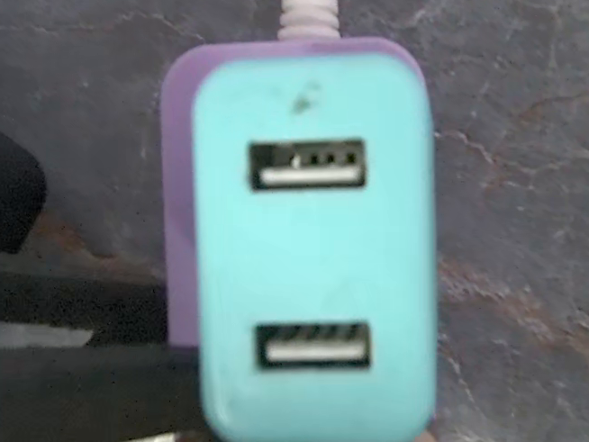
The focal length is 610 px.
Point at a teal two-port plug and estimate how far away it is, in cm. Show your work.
Location: (308, 130)
Opposite edges: (197, 255), (434, 250)
Size in pixels = √((434 - 197)² + (255 - 250)²) = 237 px
Actual size ≈ 2.5 cm
Distance from the camera = focal length × actual size / size in pixels = 610 × 2.5 / 237 = 6.4 cm
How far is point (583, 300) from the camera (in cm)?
13.7
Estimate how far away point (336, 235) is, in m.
0.064
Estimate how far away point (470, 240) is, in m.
0.138
